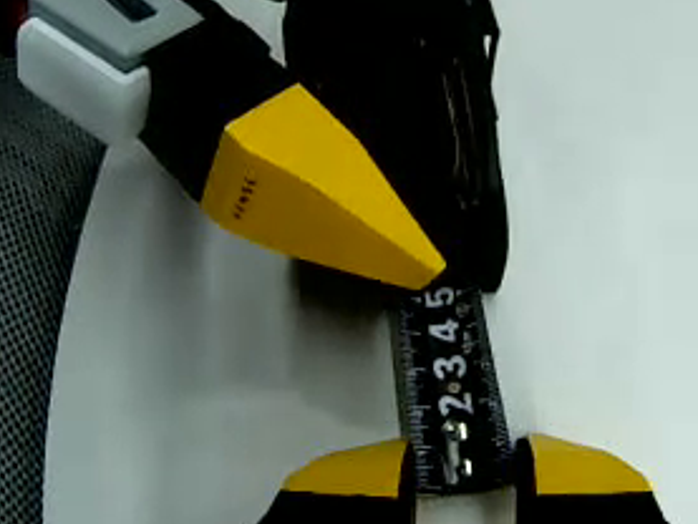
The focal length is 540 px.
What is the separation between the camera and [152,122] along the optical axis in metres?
0.110

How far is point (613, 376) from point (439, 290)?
2.11 inches

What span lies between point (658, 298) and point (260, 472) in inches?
4.98

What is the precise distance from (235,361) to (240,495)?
0.139 ft

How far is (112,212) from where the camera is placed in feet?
0.705

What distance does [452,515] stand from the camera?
0.130 meters

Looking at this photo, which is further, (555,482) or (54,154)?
(54,154)

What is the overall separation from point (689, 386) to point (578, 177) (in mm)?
76

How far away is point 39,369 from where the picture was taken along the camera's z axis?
0.698 feet

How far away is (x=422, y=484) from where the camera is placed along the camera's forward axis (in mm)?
111

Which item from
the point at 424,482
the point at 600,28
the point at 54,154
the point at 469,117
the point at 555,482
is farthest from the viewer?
the point at 54,154

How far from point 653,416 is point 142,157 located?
0.719ft

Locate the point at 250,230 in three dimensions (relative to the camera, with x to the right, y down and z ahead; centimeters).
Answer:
(-2.3, -0.7, 12.2)

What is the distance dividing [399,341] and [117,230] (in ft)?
0.446

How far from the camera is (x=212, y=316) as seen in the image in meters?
0.178

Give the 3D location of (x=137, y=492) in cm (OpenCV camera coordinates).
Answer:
(-7.3, 7.7, 15.7)

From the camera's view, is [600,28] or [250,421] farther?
[600,28]

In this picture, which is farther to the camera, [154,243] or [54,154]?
[54,154]

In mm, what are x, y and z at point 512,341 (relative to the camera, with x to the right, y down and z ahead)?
(45, 23, 145)

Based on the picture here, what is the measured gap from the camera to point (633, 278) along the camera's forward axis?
0.459ft

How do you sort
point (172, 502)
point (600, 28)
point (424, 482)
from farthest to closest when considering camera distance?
point (600, 28)
point (172, 502)
point (424, 482)

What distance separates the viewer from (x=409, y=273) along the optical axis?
0.123 m

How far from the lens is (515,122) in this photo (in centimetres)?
17.5
